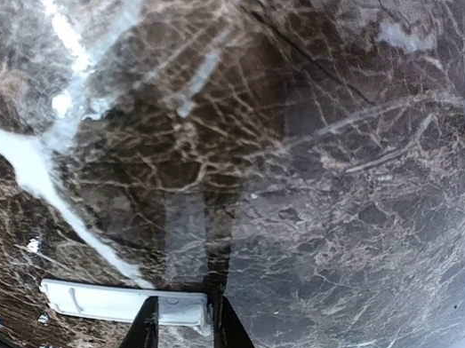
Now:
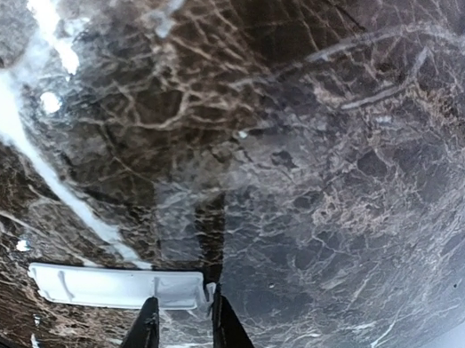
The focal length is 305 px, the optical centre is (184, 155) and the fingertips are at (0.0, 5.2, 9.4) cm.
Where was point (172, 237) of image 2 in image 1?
[186, 274]
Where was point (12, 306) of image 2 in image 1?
[34, 323]
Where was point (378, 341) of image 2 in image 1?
out of view
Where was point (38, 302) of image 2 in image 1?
[59, 320]
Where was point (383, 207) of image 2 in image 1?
[382, 248]
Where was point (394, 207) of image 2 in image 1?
[392, 247]
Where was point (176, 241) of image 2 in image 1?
[190, 278]
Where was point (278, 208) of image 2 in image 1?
[284, 252]
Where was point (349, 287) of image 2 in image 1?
[349, 312]
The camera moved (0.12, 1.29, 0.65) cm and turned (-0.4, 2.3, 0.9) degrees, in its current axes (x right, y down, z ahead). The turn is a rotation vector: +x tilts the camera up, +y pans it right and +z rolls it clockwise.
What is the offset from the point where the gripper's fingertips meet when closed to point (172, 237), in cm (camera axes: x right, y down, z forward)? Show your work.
In image 1: (186, 274)
Lens distortion: too large to triangulate
Estimated depth ≈ 7.9 cm
Right of the camera = (x - centre x) × depth / focal length = (172 - 184) × 7.9 / 305 = -0.3 cm
Down from the camera = (y - centre y) × depth / focal length = (237 - 155) × 7.9 / 305 = 2.1 cm
Offset = (right, down, depth) - fingertips = (-0.3, 2.1, 7.9) - (0.0, 5.2, 9.4) = (-0.3, -3.1, -1.5) cm
Is that point where the fingertips would close? no
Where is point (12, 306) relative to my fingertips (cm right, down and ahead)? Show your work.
In image 1: (34, 323)
Lens distortion: too large to triangulate
Estimated depth ≈ 10.6 cm
Right of the camera ≈ -7.4 cm
Down from the camera ≈ 6.5 cm
Offset = (right, down, depth) - fingertips = (-7.4, 6.5, 10.6) - (0.0, 5.2, 9.4) = (-7.4, 1.3, 1.2) cm
Is that point where the fingertips would close? no
